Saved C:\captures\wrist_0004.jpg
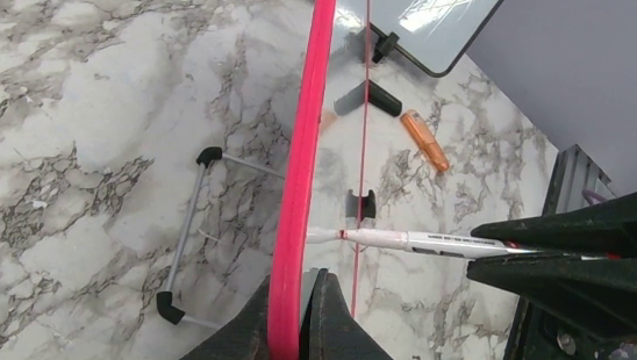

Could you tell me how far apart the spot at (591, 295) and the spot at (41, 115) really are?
around 371 millimeters
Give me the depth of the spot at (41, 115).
around 371 millimeters
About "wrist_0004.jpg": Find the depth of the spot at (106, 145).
around 387 millimeters
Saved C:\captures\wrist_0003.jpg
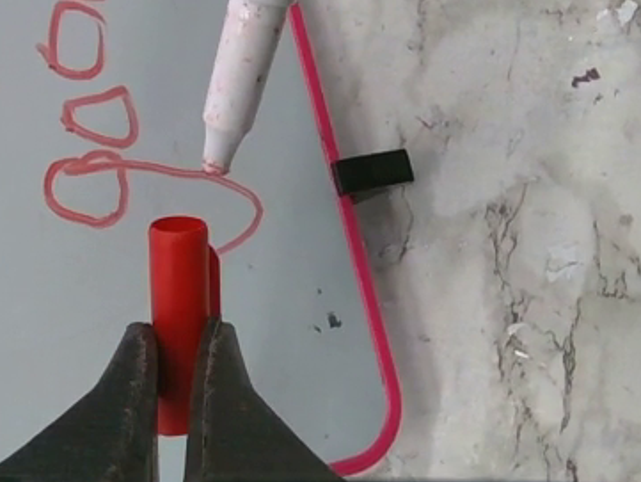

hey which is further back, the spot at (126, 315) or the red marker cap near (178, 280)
the spot at (126, 315)
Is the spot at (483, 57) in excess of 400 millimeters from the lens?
no
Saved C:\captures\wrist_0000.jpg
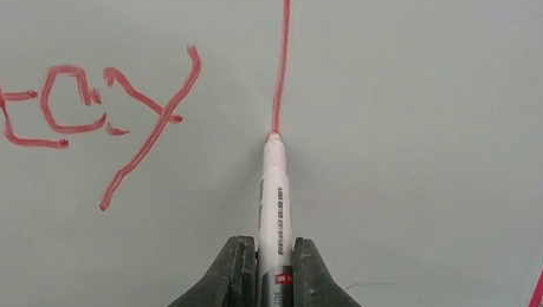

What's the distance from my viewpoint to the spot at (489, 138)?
around 208 millimeters
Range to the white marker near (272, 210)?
around 153 millimeters
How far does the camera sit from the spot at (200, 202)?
around 211 millimeters
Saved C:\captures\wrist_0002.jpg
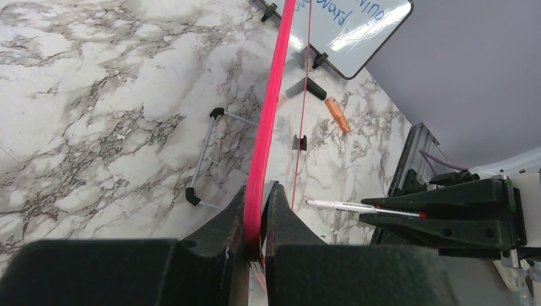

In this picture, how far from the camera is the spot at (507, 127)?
around 711 millimeters
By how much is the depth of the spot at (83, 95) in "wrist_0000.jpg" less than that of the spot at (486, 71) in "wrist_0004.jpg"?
665 millimeters
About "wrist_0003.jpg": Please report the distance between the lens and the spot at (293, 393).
around 265 millimeters
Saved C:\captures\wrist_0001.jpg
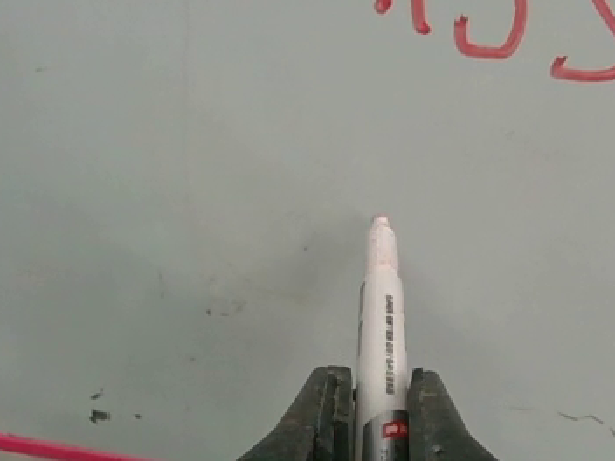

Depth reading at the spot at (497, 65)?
around 195 millimeters
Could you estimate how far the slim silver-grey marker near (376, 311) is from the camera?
around 156 millimeters
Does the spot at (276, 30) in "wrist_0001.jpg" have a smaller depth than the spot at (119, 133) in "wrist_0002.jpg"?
yes
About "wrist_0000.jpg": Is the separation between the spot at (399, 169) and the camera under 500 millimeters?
yes
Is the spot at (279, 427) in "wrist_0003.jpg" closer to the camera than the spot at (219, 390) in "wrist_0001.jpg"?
yes
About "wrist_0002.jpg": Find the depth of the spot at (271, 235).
around 83 millimeters
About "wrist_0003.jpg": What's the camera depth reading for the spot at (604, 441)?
around 281 millimeters
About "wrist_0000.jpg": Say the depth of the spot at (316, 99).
around 193 millimeters
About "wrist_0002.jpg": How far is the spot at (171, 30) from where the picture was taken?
around 433 millimeters
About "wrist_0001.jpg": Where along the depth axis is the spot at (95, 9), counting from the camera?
around 198 millimeters
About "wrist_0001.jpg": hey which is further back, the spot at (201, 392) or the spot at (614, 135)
the spot at (201, 392)
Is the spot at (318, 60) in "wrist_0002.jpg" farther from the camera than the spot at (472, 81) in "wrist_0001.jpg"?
yes
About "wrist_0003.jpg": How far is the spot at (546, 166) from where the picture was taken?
around 294 millimeters
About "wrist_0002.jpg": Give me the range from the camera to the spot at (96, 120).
around 320 millimeters
